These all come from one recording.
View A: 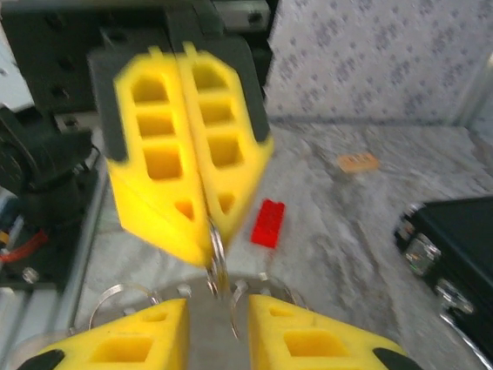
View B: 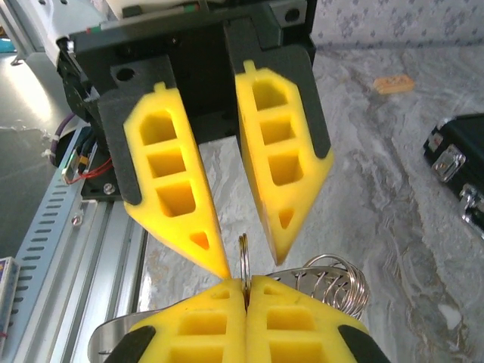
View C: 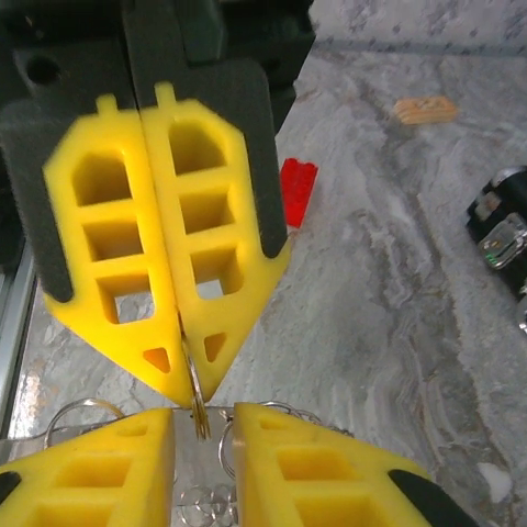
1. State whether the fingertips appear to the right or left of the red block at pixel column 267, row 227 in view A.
left
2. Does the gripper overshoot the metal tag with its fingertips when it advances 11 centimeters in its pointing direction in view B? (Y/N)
N
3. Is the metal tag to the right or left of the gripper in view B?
right
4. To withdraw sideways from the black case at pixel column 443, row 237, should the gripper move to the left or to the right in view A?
left
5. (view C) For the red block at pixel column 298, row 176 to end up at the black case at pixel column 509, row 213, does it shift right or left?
right
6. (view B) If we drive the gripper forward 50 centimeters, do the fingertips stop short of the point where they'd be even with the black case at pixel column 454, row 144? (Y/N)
N
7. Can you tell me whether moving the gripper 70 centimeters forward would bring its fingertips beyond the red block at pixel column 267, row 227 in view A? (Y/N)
Y
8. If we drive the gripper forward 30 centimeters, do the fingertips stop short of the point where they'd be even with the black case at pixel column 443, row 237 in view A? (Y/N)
N
